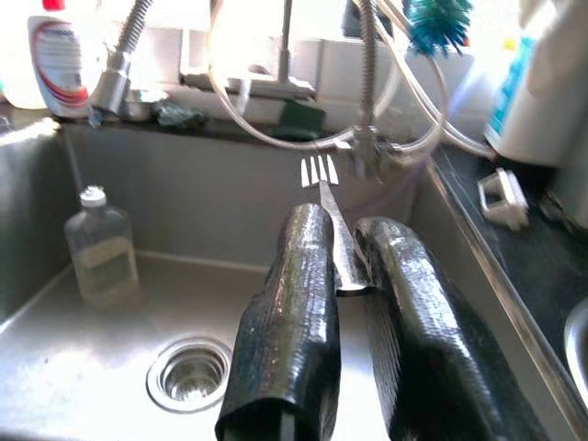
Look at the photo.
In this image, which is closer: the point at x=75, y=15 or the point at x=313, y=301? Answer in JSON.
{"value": "point at x=313, y=301"}
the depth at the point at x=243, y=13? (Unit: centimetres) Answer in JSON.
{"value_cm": 48.8}
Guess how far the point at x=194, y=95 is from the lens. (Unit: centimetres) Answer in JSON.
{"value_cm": 52.8}
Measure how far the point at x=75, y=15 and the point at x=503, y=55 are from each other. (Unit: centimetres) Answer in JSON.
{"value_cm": 55.9}
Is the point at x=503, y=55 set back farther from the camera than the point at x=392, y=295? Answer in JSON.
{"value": true}
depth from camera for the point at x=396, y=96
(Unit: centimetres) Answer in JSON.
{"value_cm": 48.5}
